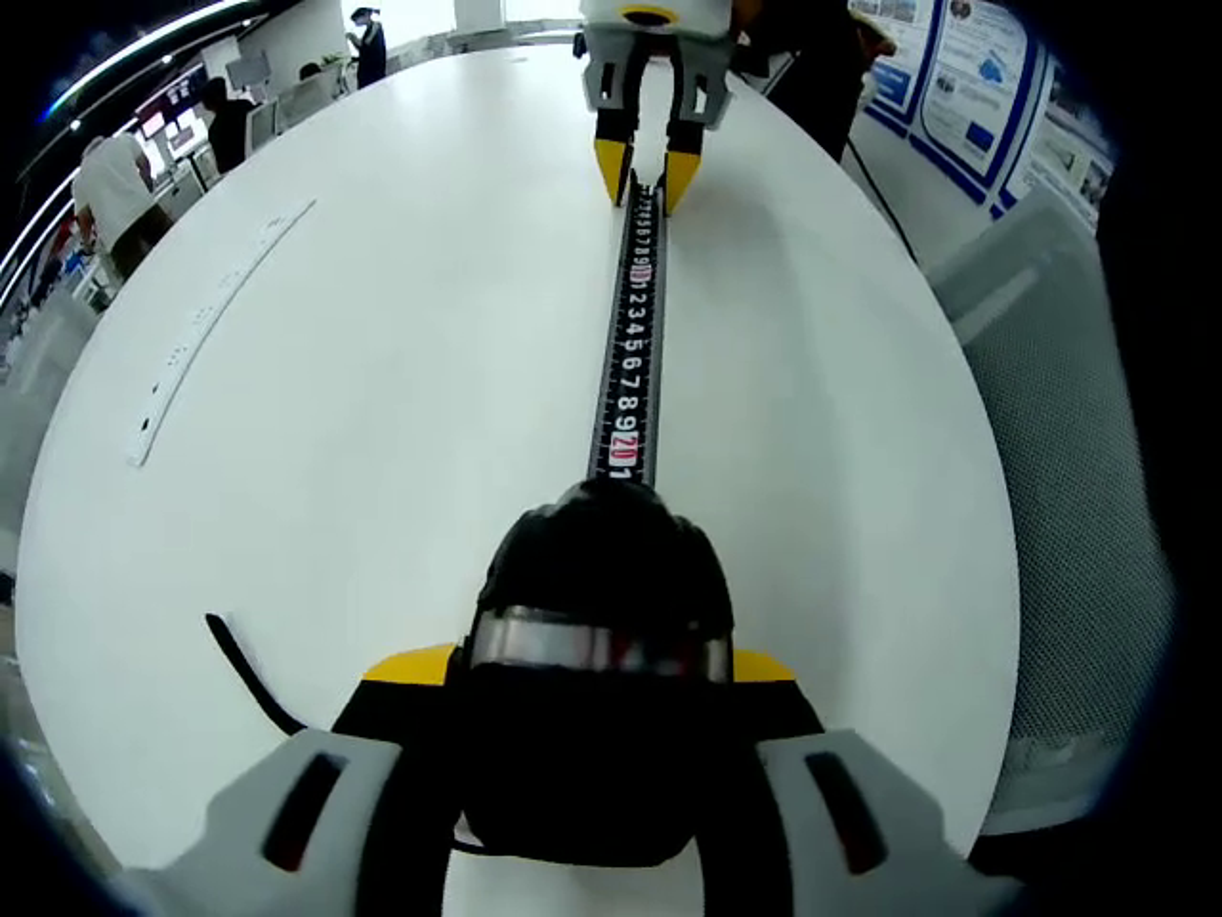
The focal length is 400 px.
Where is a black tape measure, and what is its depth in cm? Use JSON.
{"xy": [625, 425], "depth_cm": 15.4}
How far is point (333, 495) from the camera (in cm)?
14.4
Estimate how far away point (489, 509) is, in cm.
14.5
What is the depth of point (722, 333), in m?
0.185
